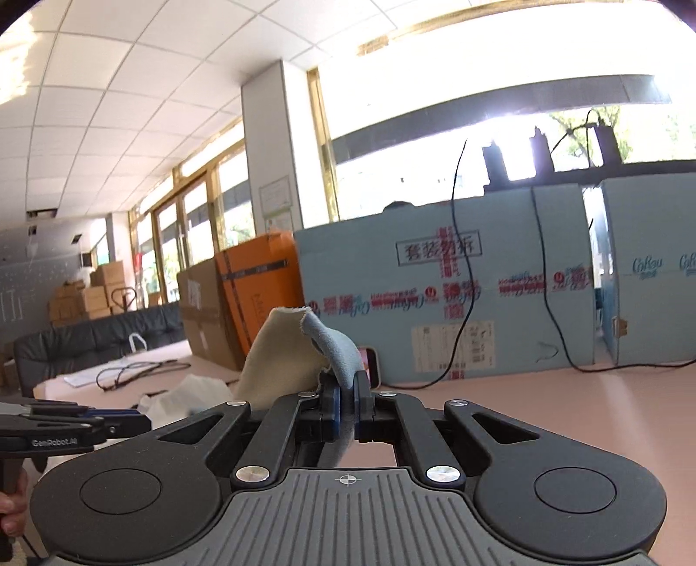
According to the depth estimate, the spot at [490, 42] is 1.99 m from the camera.
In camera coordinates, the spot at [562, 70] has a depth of 2.25 m.
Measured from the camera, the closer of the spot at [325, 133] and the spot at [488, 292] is the spot at [488, 292].
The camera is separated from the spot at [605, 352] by 0.42 m.
